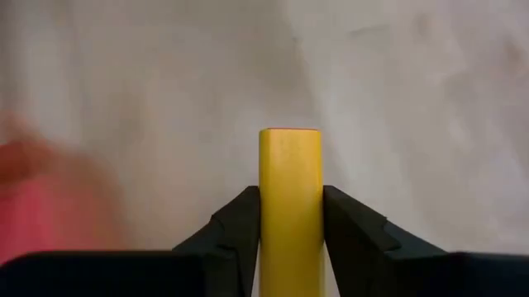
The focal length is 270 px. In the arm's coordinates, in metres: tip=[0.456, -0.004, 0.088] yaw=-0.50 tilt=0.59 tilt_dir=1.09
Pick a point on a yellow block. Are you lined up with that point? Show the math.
Yellow block: pixel (291, 186)
Where the gripper would land: (292, 195)
Gap right in the image ≈ -0.002 m
Gap up in the image ≈ 0.001 m
Image right, in the arm's axes = (cos(yaw), sin(yaw)) = (cos(-0.50), sin(-0.50)) = (0.878, -0.479)
Image up, in the arm's axes = (-sin(yaw), cos(yaw)) = (0.479, 0.878)
Move = gap right × image right + gap up × image up = -0.002 × (0.878, -0.479) + 0.001 × (0.479, 0.878) = (-0.001, 0.002) m
New position = tip + move = (0.456, -0.004) + (-0.001, 0.002) = (0.455, -0.002) m
Distance to move = √((-0.001)² + 0.002²) = 0.002 m
Lined up (within 0.02 m)? 0.002 < 0.02, so yes
